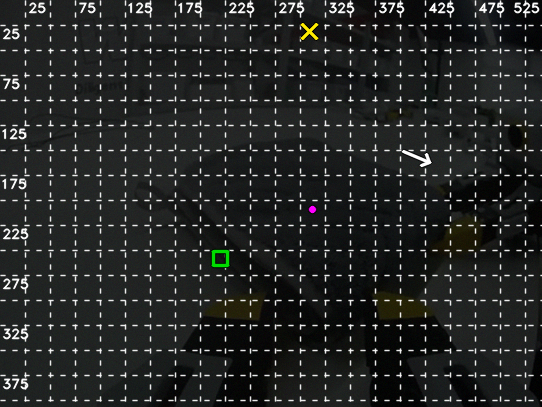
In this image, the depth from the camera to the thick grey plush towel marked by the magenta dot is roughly 14 cm.
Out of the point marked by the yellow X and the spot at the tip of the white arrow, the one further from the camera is the point marked by the yellow X.
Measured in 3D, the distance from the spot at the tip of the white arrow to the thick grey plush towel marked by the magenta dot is 47 cm.
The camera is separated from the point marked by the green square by 19 cm.
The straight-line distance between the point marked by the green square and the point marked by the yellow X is 385 cm.
